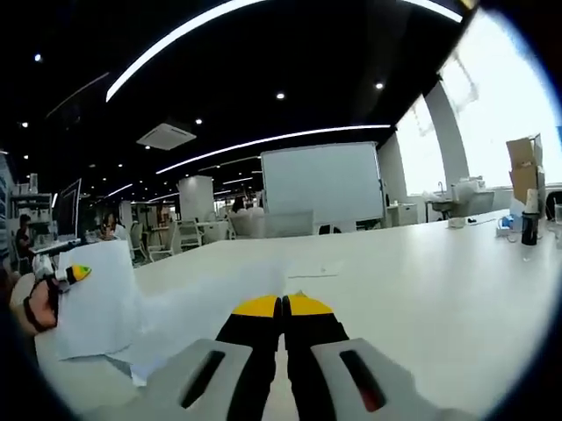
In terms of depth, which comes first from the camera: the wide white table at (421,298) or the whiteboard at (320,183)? the wide white table
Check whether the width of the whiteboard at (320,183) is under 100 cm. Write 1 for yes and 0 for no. 1
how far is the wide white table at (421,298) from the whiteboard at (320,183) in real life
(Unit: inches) approx. 45.6 in
